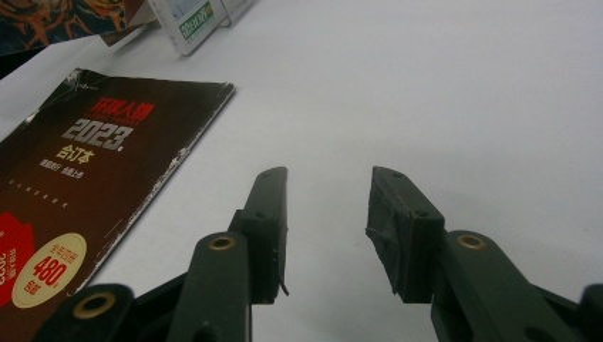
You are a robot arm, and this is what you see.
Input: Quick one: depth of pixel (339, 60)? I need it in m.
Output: 0.231 m.
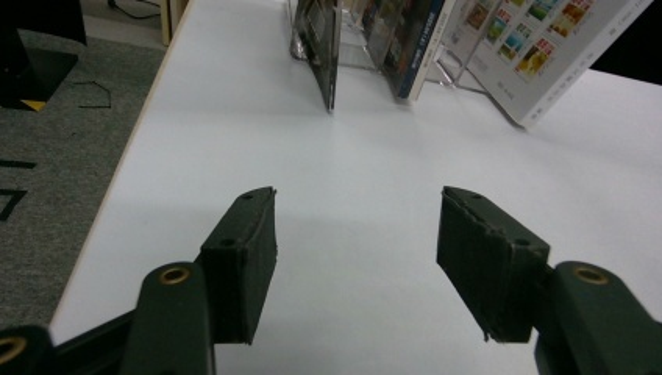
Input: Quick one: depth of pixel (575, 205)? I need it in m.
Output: 0.243 m.
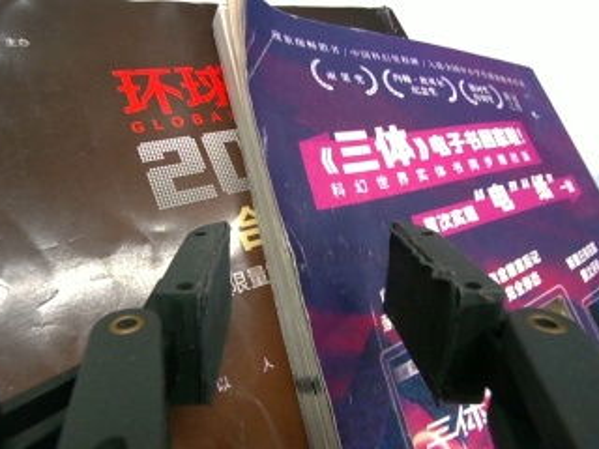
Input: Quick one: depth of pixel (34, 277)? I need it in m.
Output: 0.091 m.
